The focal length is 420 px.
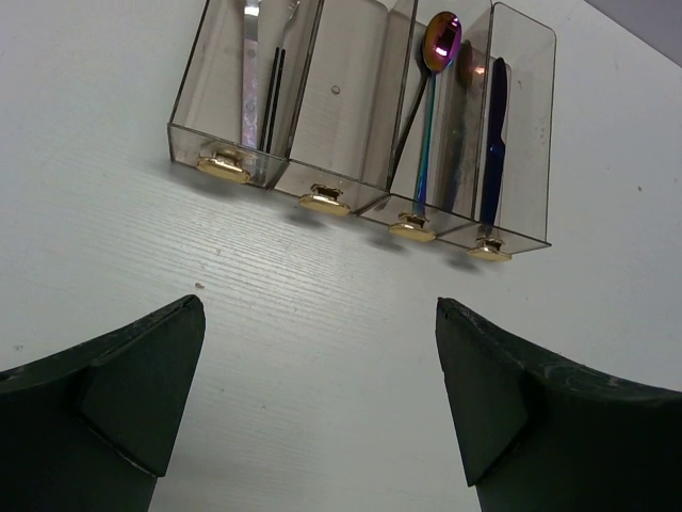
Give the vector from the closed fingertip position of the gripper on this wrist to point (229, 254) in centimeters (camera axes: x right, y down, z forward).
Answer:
(-7.6, -2.1, 17.9)

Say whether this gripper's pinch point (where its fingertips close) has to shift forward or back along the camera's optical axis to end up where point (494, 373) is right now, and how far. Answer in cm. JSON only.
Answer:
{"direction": "back", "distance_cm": 5.6}

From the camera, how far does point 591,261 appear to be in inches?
18.24

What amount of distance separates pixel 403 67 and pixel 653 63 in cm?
44.8

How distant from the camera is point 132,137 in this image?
316mm

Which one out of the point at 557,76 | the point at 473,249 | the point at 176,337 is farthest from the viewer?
the point at 557,76

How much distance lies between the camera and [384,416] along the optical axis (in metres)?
0.35

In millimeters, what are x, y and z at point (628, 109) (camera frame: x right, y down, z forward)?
(376, -192, 526)

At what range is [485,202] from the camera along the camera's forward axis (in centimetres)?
42.1

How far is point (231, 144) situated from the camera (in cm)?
27.2

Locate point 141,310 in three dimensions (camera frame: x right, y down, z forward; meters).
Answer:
(-0.139, 0.037, 0.301)

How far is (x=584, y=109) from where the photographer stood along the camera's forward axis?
1.630 feet

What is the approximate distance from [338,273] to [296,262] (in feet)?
0.12

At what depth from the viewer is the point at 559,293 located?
44.0 centimetres

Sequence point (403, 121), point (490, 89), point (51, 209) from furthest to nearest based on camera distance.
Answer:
point (490, 89), point (403, 121), point (51, 209)

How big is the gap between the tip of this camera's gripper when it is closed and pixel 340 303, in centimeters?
20.5

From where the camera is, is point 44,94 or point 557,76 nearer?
point 44,94

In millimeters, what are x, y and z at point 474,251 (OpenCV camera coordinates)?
(127, -8, 375)

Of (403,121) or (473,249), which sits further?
(403,121)

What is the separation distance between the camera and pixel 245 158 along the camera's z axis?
0.29 meters

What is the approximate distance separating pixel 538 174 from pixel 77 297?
0.40m

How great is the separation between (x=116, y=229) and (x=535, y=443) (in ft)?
1.00

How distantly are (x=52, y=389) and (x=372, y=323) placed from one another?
0.30 meters

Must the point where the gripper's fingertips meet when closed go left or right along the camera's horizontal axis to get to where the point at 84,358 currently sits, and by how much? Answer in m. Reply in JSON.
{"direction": "left", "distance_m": 0.047}

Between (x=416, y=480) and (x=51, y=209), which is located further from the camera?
(x=416, y=480)

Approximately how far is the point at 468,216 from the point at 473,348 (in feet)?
0.88

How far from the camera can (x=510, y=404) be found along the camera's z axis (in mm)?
85
